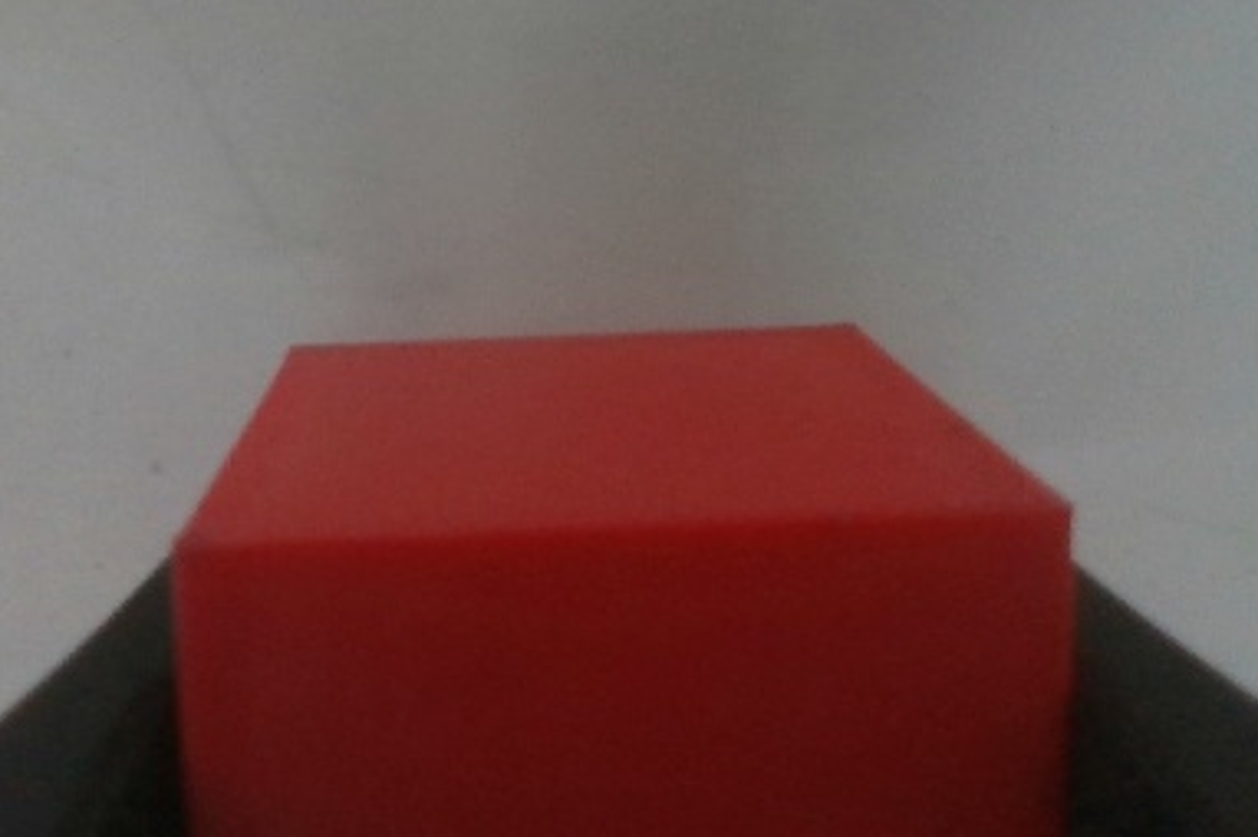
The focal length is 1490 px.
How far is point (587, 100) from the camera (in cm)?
15.3
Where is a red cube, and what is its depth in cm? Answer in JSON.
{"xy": [620, 575], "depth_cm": 9.6}
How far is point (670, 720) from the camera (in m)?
0.097
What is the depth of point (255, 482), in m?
0.110
